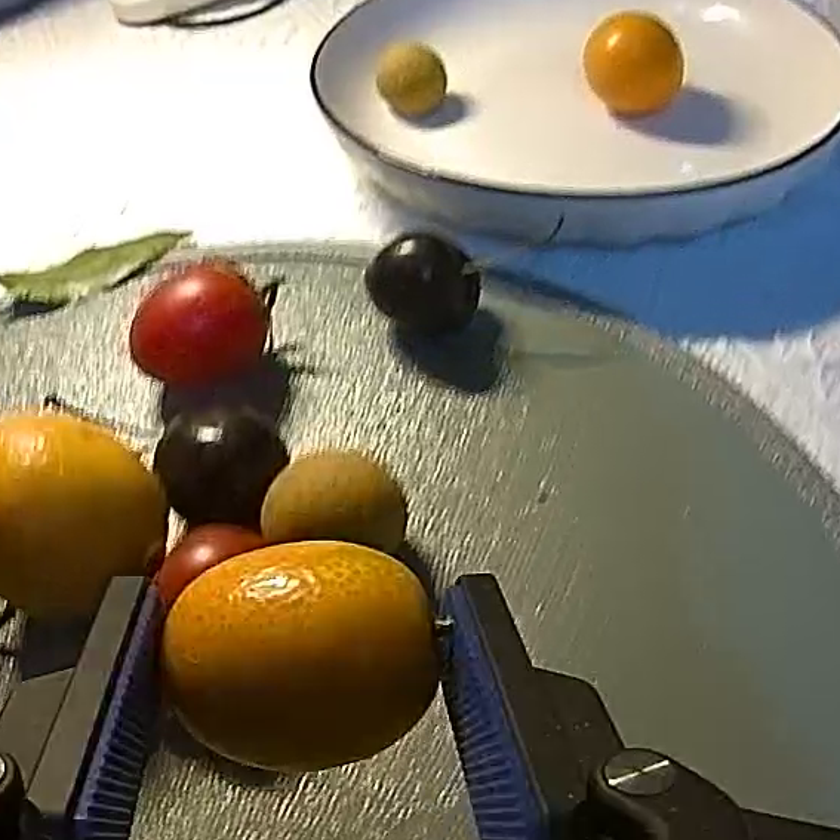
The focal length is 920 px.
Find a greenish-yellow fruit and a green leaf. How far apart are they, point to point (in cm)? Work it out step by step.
Greenish-yellow fruit: at (332, 504), depth ≈ 16.8 cm
Green leaf: at (92, 270), depth ≈ 27.5 cm
Difference across the image ≈ 8.9 cm
Depth difference = 27.5 - 16.8 = 10.7 cm
Straight-line distance = sqrt(difference across the image^2 + depth difference^2) = sqrt(8.9^2 + 10.7^2) = 13.9 cm
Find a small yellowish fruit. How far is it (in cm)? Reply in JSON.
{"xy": [411, 77], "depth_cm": 28.9}
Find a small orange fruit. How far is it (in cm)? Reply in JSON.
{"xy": [633, 62], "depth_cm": 26.0}
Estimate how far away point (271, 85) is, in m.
0.349
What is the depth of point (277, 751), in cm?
10.7
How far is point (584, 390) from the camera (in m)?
0.204
